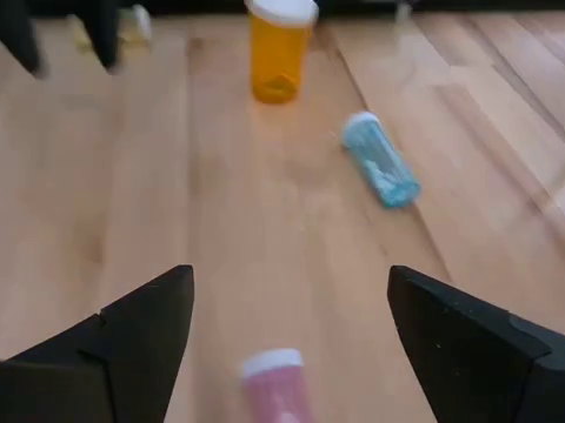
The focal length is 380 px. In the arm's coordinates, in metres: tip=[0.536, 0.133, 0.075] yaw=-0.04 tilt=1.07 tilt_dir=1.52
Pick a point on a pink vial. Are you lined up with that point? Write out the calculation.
Pink vial: at (274, 382)
Spot straight below the gripper: (283, 350)
Error right in the image: about -0.003 m
Error up in the image: about -0.009 m
Image right, in the arm's axes = (cos(yaw), sin(yaw)) = (cos(-0.04), sin(-0.04)) = (0.999, -0.040)
Image up, in the arm's axes = (-sin(yaw), cos(yaw)) = (0.040, 0.999)
Move = error right * image right + error up * image up = -0.003 * (0.999, -0.040) + (-0.009) * (0.040, 0.999) = (-0.003, -0.009) m
New position = tip + move = (0.536, 0.133) + (-0.003, -0.009) = (0.533, 0.124) m
Distance to move = sqrt((-0.003)^2 + (-0.009)^2) = 0.009 m
Lined up (within 0.02 m)? 0.009 < 0.02, so yes
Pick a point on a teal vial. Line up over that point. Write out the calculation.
Teal vial: at (380, 159)
Spot straight below the gripper: (283, 350)
Error right in the image: about 0.067 m
Error up in the image: about 0.125 m
Image right, in the arm's axes = (cos(yaw), sin(yaw)) = (cos(-0.04), sin(-0.04)) = (0.999, -0.040)
Image up, in the arm's axes = (-sin(yaw), cos(yaw)) = (0.040, 0.999)
Move = error right * image right + error up * image up = 0.067 * (0.999, -0.040) + 0.125 * (0.040, 0.999) = (0.072, 0.122) m
New position = tip + move = (0.536, 0.133) + (0.072, 0.122) = (0.608, 0.255) m
Distance to move = sqrt(0.072^2 + 0.122^2) = 0.142 m
Lined up before moving (within 0.02 m)? 0.142 >= 0.02, so no
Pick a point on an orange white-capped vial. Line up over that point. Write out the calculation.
Orange white-capped vial: at (280, 47)
Spot straight below the gripper: (283, 350)
Error right in the image: about 0.005 m
Error up in the image: about 0.199 m
Image right, in the arm's axes = (cos(yaw), sin(yaw)) = (cos(-0.04), sin(-0.04)) = (0.999, -0.040)
Image up, in the arm's axes = (-sin(yaw), cos(yaw)) = (0.040, 0.999)
Move = error right * image right + error up * image up = 0.005 * (0.999, -0.040) + 0.199 * (0.040, 0.999) = (0.013, 0.199) m
New position = tip + move = (0.536, 0.133) + (0.013, 0.199) = (0.549, 0.332) m
Distance to move = sqrt(0.013^2 + 0.199^2) = 0.199 m
Lined up before moving (within 0.02 m)? 0.199 >= 0.02, so no
